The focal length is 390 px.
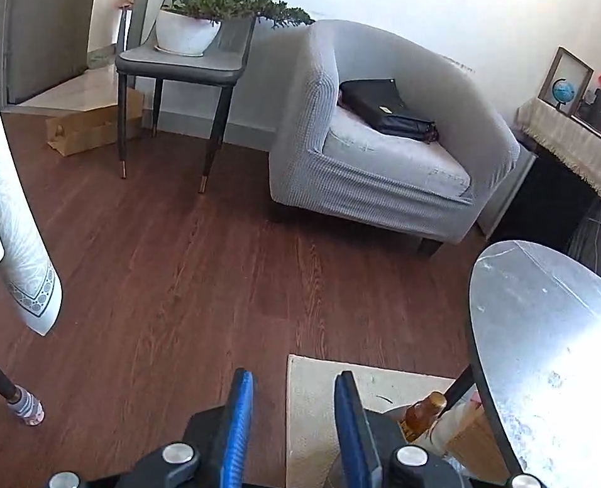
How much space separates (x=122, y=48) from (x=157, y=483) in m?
3.287

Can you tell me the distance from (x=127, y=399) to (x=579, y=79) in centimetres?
215.3

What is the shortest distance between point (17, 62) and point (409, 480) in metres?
2.362

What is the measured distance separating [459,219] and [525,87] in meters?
0.893

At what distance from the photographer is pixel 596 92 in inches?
53.39

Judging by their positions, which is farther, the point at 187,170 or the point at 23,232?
the point at 187,170

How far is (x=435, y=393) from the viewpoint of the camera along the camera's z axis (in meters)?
0.548

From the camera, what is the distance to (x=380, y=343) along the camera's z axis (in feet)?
3.153

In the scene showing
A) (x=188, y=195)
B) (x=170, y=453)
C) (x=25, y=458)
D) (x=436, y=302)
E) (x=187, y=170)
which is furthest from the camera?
(x=187, y=170)

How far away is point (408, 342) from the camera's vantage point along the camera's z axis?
38.99 inches

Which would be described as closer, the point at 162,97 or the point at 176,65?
the point at 176,65

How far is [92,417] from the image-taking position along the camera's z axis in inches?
23.34

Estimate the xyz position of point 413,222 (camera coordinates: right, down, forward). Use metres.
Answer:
(0.358, -0.074, 1.193)

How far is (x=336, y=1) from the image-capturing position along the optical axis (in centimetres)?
131.7

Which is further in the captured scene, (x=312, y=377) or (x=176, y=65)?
(x=176, y=65)

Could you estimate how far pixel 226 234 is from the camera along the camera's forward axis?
45.28 inches

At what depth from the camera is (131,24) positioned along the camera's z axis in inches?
52.49

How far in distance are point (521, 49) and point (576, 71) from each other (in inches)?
13.06

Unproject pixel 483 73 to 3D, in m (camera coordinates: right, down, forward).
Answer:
(0.804, -0.776, 1.461)

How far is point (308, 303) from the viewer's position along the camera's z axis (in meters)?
1.007

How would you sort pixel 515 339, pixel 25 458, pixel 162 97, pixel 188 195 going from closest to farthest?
1. pixel 515 339
2. pixel 25 458
3. pixel 188 195
4. pixel 162 97

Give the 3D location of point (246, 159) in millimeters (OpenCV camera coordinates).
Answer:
(-226, -357, 1592)

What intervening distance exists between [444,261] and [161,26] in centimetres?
130.6
